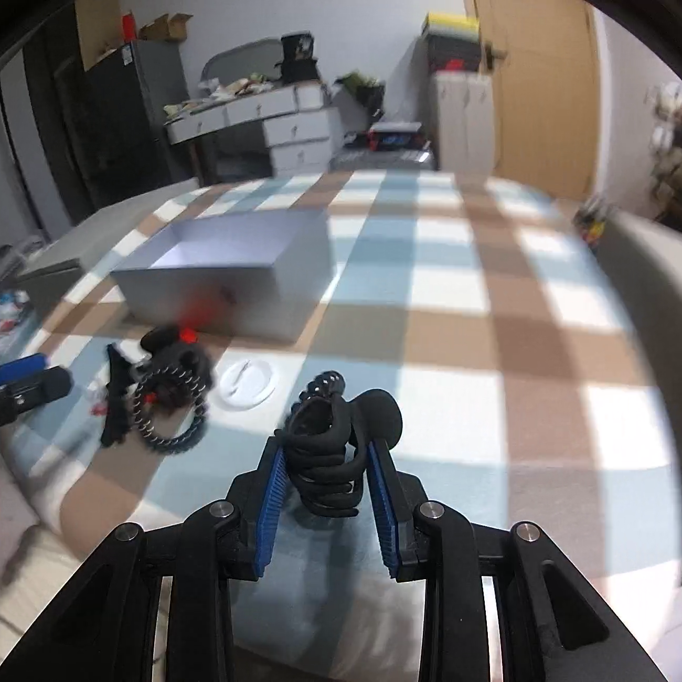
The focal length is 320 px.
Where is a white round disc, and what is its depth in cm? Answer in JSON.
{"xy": [247, 384], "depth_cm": 20.5}
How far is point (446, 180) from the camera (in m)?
0.486
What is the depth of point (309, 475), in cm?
11.3
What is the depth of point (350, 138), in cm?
126.6
